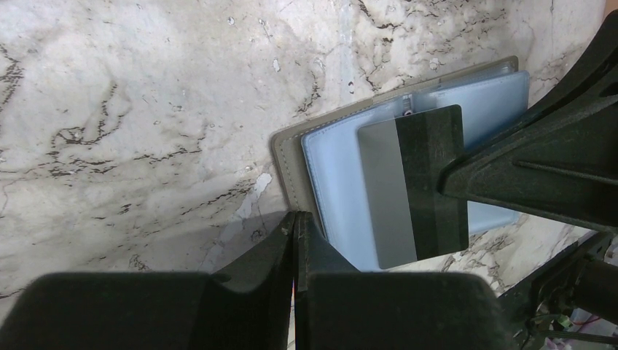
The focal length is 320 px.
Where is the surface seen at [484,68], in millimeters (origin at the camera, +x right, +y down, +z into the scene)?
(112, -72, 202)

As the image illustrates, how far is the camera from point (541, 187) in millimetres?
156

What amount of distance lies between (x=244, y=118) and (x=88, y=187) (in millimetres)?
60

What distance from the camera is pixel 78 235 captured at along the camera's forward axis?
0.353 feet

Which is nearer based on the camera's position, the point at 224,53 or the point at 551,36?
the point at 224,53

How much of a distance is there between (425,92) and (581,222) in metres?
0.096

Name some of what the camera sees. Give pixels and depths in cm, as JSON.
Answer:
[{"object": "credit card", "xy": [412, 189], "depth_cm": 16.8}, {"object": "card holder", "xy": [331, 167], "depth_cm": 15.3}]

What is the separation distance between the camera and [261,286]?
61 millimetres

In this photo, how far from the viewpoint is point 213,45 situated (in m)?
0.116

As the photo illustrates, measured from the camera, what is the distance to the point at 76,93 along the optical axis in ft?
0.323

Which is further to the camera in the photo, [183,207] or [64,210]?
[183,207]

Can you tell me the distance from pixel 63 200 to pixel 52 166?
0.037ft

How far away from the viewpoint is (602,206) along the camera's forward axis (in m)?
0.150

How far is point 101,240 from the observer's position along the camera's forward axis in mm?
112

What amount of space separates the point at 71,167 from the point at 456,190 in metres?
0.165

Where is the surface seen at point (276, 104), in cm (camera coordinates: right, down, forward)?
(-1.5, -3.2, 13.4)

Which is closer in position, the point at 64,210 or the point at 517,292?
the point at 64,210

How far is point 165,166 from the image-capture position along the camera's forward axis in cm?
11.7
